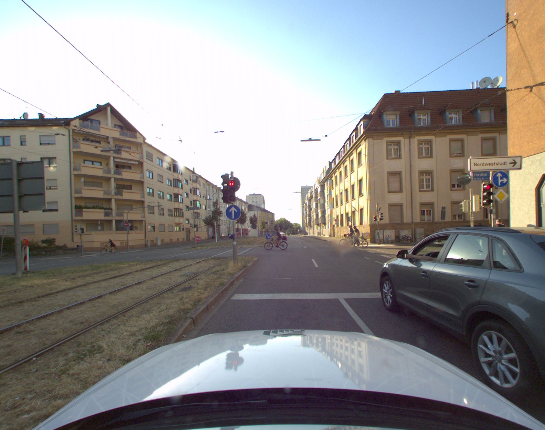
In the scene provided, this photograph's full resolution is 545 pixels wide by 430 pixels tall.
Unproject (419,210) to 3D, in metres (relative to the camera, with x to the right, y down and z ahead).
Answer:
(15.62, -0.39, 26.69)

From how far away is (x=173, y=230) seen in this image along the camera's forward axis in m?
48.1

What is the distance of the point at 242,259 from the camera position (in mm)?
12970

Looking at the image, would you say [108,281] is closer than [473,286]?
No

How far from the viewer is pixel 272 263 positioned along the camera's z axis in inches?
473

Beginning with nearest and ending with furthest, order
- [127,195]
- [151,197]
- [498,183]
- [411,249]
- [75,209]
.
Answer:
[411,249] → [498,183] → [75,209] → [127,195] → [151,197]

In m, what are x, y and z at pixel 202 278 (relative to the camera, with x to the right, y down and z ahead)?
(-2.20, 2.00, 8.07)

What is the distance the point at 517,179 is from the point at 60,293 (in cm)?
1635

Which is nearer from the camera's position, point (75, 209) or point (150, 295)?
point (150, 295)

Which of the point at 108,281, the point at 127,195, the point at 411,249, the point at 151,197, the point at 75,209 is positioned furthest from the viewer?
the point at 151,197

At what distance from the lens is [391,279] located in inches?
180

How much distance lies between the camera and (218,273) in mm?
8931

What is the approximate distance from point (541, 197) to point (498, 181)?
192 cm

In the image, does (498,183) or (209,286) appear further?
(498,183)

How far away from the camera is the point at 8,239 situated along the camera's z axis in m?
30.1

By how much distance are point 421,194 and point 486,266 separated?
27.9 meters

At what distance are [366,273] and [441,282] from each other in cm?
597

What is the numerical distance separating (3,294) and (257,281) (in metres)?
6.63

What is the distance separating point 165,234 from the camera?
45.0 metres

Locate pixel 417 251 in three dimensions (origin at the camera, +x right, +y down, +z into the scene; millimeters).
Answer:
(2483, 613, 4241)

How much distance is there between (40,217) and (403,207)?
43.4m

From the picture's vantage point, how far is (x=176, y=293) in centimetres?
611

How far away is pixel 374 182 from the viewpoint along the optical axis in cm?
2720
